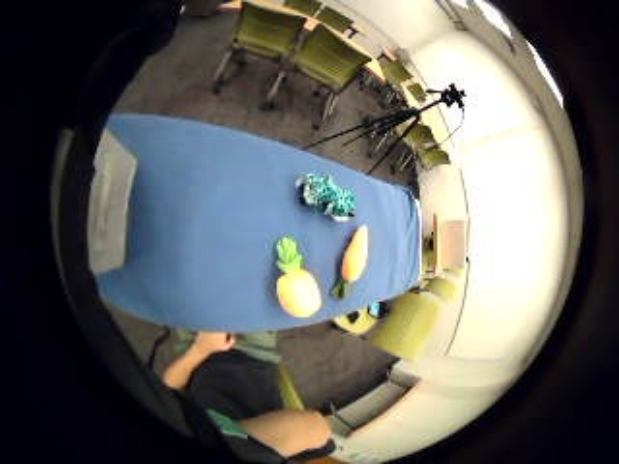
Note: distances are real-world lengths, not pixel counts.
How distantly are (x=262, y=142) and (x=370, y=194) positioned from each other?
37.3 centimetres

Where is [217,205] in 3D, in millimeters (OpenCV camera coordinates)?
(-175, -32, 233)

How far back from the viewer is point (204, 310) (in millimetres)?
197

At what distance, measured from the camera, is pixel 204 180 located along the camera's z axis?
0.220 meters

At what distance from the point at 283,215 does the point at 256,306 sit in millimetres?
198

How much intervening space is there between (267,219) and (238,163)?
129mm

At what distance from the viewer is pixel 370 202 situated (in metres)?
0.477

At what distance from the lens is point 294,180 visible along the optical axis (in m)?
0.328

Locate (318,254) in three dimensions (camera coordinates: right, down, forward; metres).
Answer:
(0.010, 0.075, 0.352)

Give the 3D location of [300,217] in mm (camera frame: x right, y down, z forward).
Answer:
(-30, -13, 331)

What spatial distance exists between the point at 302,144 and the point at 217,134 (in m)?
1.185

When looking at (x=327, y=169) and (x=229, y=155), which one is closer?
(x=229, y=155)

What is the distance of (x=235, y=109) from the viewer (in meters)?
0.951

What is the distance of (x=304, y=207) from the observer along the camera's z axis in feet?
1.108

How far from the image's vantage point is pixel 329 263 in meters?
0.370

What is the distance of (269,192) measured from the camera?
0.294 m

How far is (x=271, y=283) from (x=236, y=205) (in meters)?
0.170

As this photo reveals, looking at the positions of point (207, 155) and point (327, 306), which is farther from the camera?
point (327, 306)

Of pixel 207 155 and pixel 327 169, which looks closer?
pixel 207 155

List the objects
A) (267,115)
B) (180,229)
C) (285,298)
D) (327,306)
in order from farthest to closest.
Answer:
1. (267,115)
2. (327,306)
3. (285,298)
4. (180,229)

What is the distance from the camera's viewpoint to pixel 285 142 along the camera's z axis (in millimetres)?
1185

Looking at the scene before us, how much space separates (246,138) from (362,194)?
1.213 feet

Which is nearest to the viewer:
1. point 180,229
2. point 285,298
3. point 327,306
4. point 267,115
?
point 180,229
